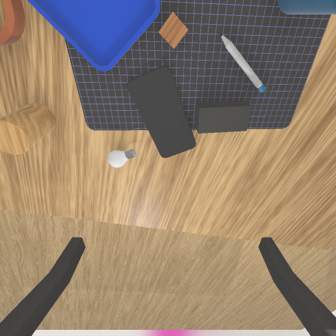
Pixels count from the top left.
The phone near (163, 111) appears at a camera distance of 33.8 centimetres.
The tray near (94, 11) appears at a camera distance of 26.4 centimetres.
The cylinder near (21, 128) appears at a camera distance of 26.8 centimetres.
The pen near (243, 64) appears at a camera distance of 29.9 centimetres.
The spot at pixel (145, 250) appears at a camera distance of 217.8 centimetres.
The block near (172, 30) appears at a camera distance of 26.4 centimetres.
